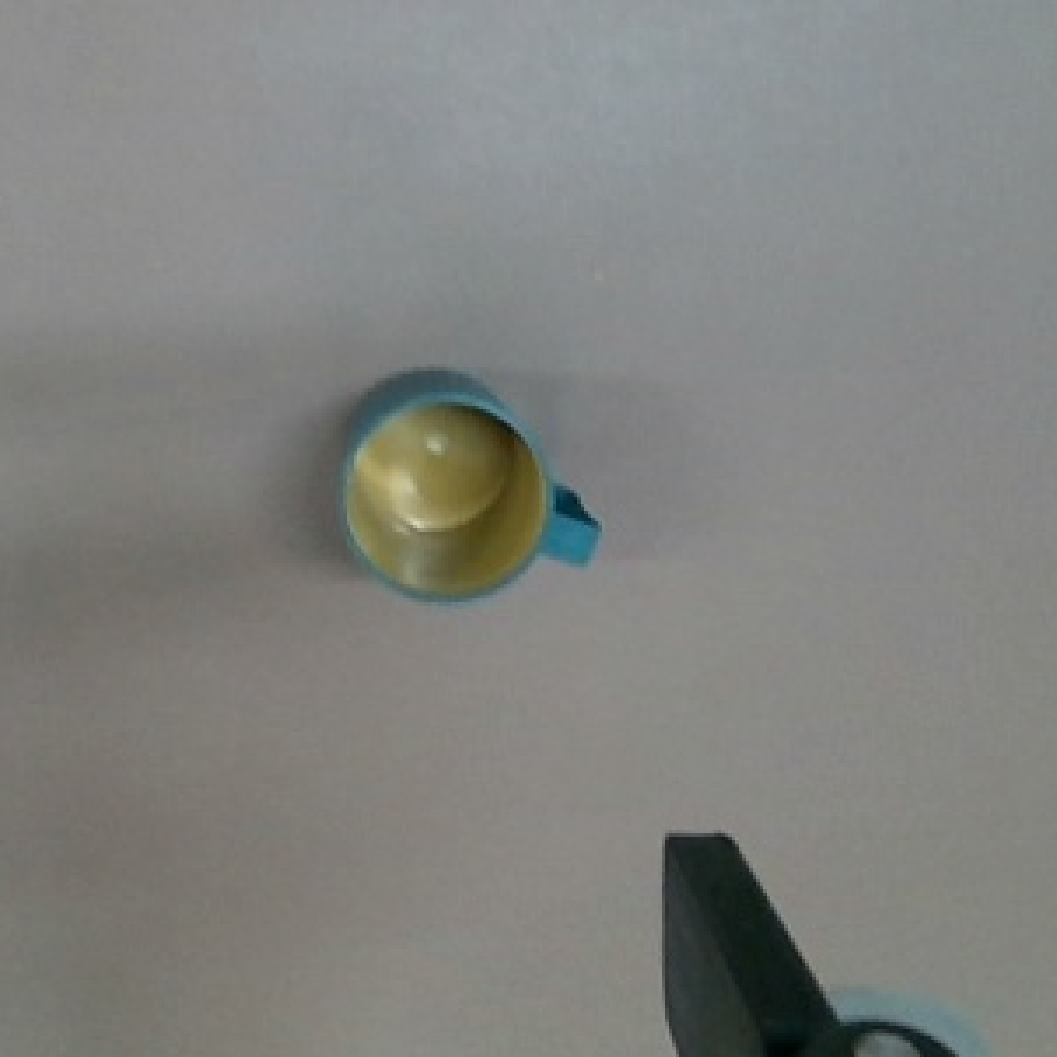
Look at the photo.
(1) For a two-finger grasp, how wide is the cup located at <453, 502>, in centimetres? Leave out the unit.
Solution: 9.1
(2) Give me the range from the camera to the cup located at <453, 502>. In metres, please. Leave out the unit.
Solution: 0.612
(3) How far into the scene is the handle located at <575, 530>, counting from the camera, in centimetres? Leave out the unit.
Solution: 56.4
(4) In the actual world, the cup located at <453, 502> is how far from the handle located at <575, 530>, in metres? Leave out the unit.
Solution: 0.068
